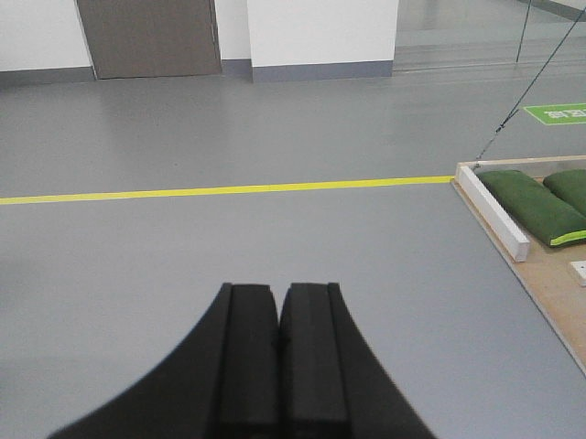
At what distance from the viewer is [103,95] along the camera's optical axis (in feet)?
10.042

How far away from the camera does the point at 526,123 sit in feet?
7.768

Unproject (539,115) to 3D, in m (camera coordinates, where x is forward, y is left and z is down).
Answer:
(2.435, -1.372, -0.445)

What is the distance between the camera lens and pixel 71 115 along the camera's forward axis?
2.760 meters

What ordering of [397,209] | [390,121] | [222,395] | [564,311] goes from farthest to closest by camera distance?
[390,121]
[397,209]
[564,311]
[222,395]

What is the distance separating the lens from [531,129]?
2311 millimetres

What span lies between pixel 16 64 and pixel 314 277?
3002 millimetres

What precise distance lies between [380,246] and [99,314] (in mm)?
910

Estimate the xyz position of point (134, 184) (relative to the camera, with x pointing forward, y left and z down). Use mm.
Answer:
(2000, 647, -66)

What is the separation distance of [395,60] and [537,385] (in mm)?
2579

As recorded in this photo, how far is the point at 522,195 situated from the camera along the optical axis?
5.247 feet

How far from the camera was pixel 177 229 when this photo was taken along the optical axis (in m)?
1.691

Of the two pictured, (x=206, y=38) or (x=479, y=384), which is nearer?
(x=479, y=384)

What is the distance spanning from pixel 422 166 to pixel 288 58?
1447 millimetres

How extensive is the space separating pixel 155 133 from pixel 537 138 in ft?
6.364

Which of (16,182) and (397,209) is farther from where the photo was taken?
(16,182)

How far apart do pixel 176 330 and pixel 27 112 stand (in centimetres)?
224.7

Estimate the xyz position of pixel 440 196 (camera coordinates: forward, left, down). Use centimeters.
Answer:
(179.3, -62.6, -1.2)

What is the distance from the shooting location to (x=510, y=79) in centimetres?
293.2

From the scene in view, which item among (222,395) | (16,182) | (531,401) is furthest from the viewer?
(16,182)

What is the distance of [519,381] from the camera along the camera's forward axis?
42.64 inches

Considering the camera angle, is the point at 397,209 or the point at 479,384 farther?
the point at 397,209

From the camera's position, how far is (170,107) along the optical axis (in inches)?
110.33
